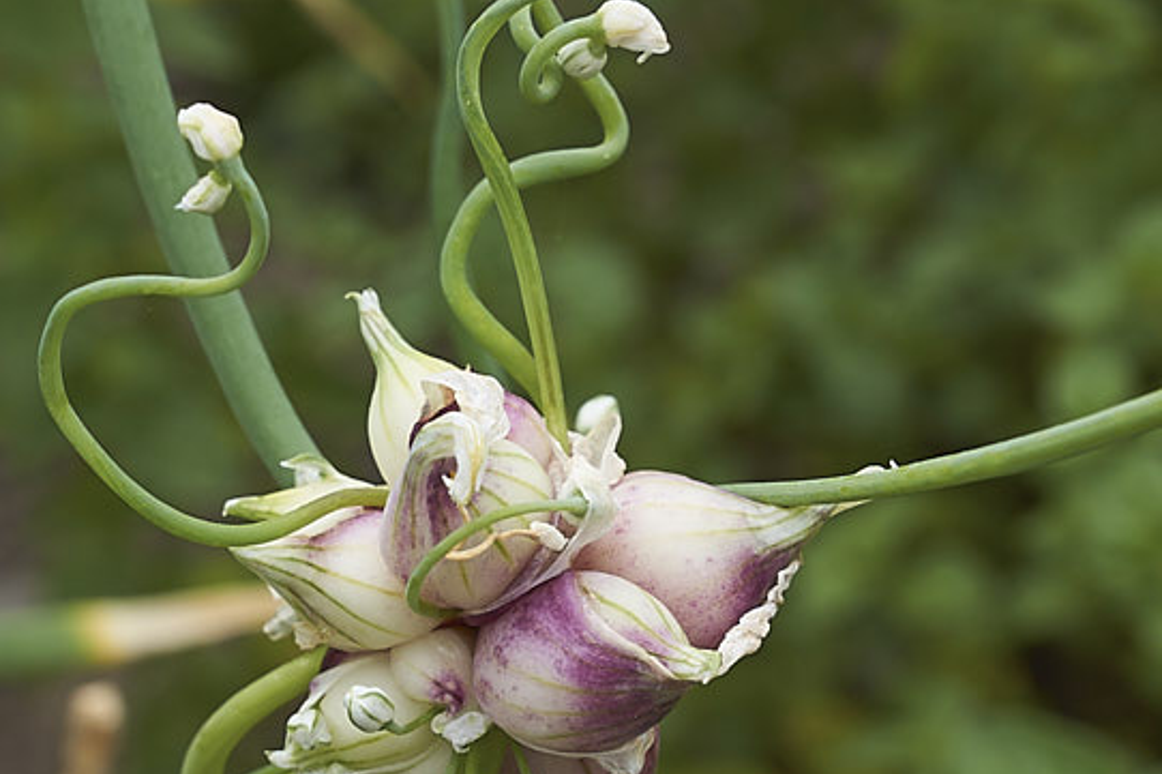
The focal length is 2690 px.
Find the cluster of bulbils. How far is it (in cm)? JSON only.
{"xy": [509, 612], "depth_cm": 24.5}
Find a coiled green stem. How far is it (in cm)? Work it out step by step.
Location: (172, 290)
Edge pixels: (202, 543), (219, 166)
Span in the image = sqrt((219 - 202)**2 + (543 - 166)**2) = 377 px
Physical span ~ 3.3 cm
Distance from the camera = focal length * physical span / span in the image = 2690 * 3.3 / 377 = 23.5 cm
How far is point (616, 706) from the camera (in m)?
0.237
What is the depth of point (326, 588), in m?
0.244
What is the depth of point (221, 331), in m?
0.263
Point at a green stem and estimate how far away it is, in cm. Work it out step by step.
Location: (524, 179)
Edge pixels: (477, 337), (558, 11)
Span in the image = sqrt((558 - 477)**2 + (337 - 11)**2) = 336 px
Physical span ~ 3.2 cm
Distance from the camera = focal length * physical span / span in the image = 2690 * 3.2 / 336 = 25.6 cm
